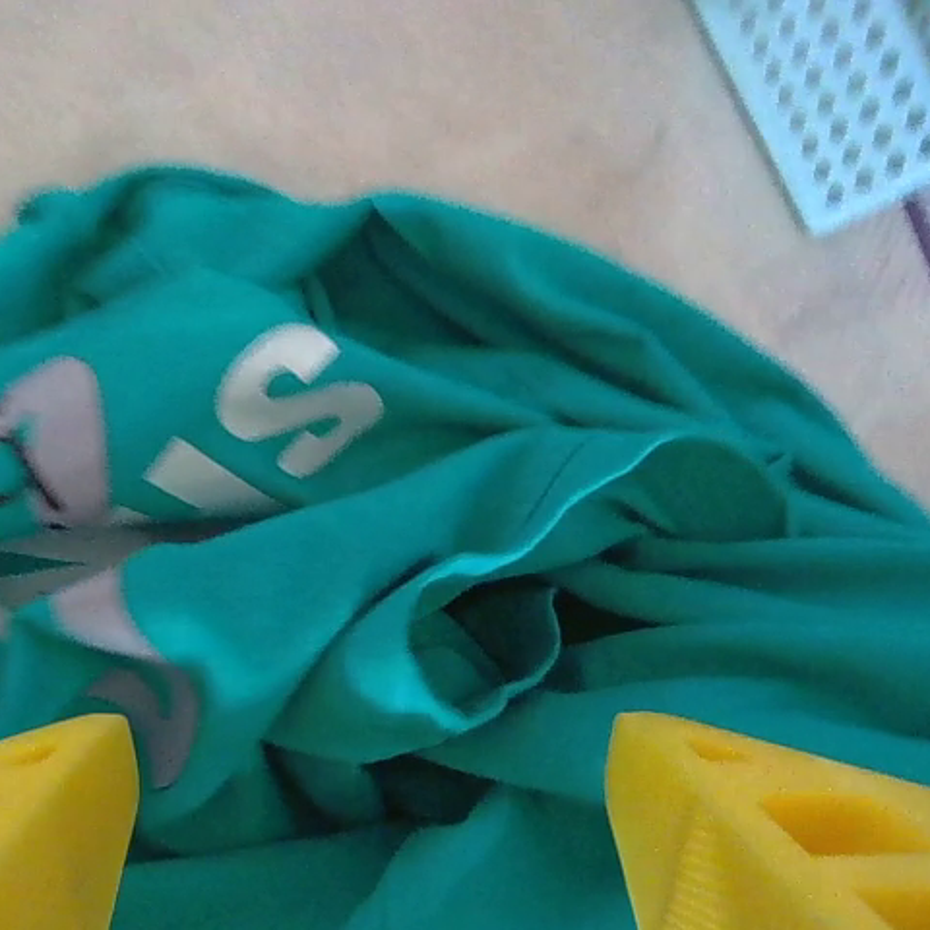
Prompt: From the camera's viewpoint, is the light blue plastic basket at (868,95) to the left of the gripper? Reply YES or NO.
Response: NO

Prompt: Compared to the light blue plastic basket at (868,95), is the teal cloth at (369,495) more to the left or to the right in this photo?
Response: left

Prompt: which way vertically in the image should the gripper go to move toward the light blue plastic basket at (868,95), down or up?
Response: up

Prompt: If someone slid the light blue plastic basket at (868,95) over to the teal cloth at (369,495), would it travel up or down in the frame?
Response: down

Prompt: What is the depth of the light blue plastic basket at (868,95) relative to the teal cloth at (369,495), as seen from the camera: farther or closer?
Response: farther

